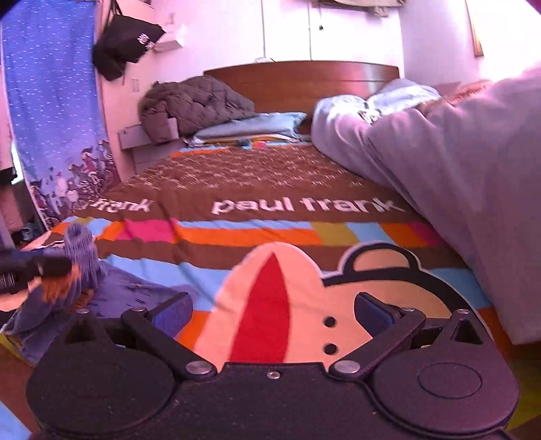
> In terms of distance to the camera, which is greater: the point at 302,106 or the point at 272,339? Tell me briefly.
That would be the point at 302,106.
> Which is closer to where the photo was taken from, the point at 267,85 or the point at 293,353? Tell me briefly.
The point at 293,353 is the nearer one.
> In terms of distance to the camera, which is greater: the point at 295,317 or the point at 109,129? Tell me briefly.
The point at 109,129 is further.
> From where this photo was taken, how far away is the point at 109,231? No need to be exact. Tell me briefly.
Looks like 0.49 m.
